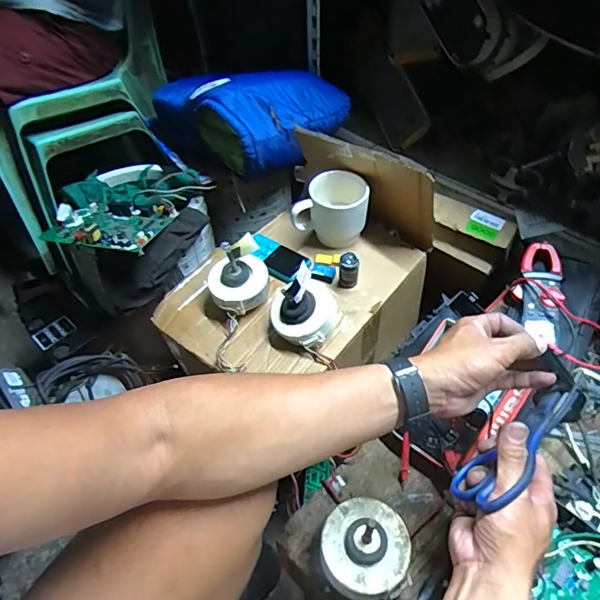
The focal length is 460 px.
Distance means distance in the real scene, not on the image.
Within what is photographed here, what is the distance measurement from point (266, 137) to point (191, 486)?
58.7cm

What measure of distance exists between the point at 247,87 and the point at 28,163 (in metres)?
0.54

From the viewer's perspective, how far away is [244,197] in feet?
3.24

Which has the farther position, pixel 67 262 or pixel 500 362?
pixel 67 262

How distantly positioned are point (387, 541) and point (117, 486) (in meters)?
0.28

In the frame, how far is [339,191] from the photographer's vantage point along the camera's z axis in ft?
2.43

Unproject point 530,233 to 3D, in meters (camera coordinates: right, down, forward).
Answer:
(0.381, -0.111, 0.756)

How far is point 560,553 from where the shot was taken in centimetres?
48.3

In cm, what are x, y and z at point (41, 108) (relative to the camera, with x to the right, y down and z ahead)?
(-51.9, -38.4, 91.9)

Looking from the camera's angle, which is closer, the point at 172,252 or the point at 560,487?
the point at 560,487

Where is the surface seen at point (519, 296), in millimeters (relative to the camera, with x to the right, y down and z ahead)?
(311, -5, 648)

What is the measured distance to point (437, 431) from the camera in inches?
22.03

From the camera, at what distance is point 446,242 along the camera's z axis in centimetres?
77.4

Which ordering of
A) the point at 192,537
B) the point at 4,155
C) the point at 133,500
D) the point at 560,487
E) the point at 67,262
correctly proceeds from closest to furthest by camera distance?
the point at 133,500, the point at 192,537, the point at 560,487, the point at 4,155, the point at 67,262

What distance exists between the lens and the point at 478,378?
413 millimetres

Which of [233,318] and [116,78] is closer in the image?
[233,318]

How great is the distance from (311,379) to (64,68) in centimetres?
91.5

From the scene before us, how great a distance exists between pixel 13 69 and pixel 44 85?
2.48 inches

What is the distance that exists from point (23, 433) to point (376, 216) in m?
0.62

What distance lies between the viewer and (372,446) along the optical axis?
1.936ft

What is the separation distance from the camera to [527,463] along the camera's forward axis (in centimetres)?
39.4

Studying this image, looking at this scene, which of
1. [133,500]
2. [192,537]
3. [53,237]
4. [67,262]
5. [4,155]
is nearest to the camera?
[133,500]

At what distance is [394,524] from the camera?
0.48 metres
